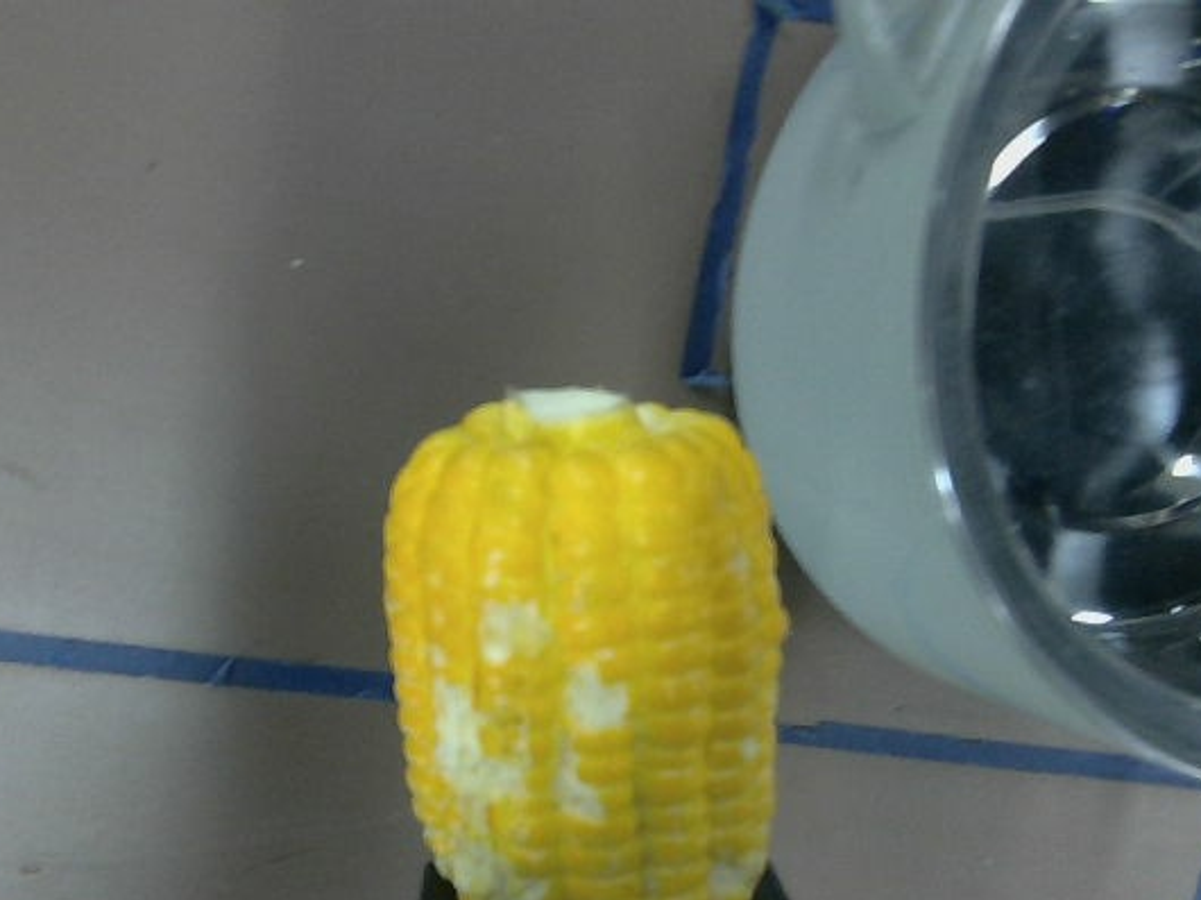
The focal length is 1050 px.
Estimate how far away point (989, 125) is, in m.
0.197
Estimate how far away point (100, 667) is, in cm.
34.5
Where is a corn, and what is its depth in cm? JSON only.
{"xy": [585, 622], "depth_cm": 13.1}
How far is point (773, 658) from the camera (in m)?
0.145
